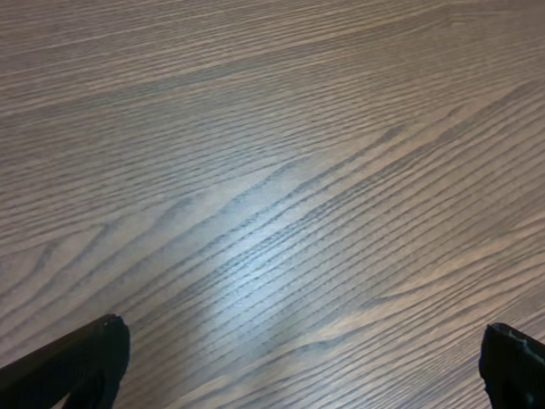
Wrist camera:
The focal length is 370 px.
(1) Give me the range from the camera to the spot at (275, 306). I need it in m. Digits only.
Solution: 0.256
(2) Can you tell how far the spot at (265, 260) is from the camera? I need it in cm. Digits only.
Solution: 26.2
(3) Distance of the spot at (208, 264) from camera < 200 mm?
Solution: No.
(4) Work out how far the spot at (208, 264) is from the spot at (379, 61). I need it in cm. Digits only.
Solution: 22.7
